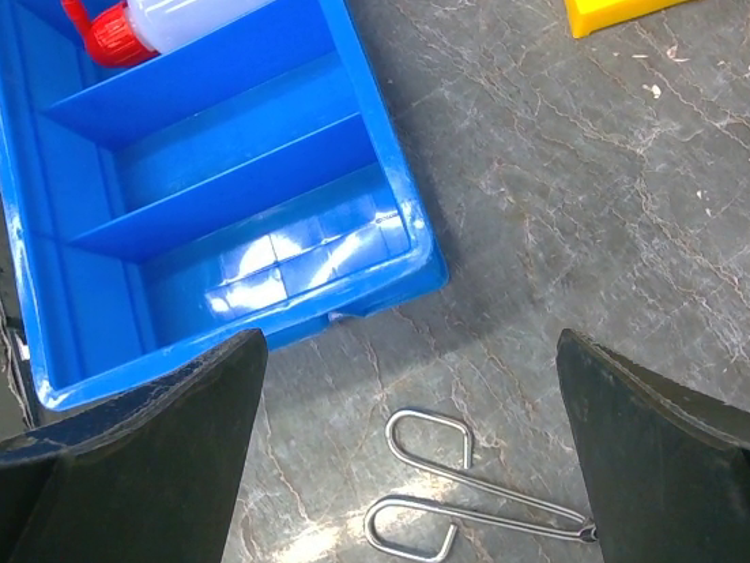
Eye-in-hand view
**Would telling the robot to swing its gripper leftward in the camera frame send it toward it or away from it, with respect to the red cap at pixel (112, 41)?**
toward it

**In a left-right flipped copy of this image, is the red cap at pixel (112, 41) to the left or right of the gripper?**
right

